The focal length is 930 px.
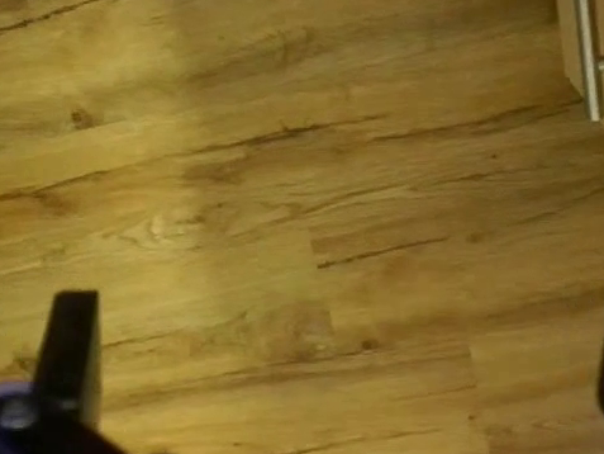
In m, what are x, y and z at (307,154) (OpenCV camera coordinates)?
(0.004, -0.080, 1.021)

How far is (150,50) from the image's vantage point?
3.192ft

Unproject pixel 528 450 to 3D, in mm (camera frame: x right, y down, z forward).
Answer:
(273, 274, 1187)

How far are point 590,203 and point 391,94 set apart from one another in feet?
0.805

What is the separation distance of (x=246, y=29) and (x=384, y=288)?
0.340 meters

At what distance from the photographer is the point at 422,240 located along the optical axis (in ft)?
3.491

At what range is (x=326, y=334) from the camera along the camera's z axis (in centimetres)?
112.3

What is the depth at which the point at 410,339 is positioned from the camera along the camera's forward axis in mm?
1122

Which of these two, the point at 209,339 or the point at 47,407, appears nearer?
the point at 47,407

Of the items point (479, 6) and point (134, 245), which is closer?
point (479, 6)

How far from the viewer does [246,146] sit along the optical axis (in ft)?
3.341

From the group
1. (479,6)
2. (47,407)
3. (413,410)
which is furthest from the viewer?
(413,410)

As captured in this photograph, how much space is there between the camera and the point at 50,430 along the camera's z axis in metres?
0.110

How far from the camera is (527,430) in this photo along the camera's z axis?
1.173m

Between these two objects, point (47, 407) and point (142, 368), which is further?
point (142, 368)

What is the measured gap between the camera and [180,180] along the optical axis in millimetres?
1039

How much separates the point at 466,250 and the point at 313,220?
0.173m

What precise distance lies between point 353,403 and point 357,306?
0.460 feet

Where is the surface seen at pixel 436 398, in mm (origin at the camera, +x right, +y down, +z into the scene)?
(159, 208, 1158)

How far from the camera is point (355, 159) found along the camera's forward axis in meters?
1.023

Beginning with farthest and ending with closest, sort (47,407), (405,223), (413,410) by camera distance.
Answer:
(413,410) > (405,223) > (47,407)

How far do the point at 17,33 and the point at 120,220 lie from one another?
0.792ft

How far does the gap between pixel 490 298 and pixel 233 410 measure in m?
0.345
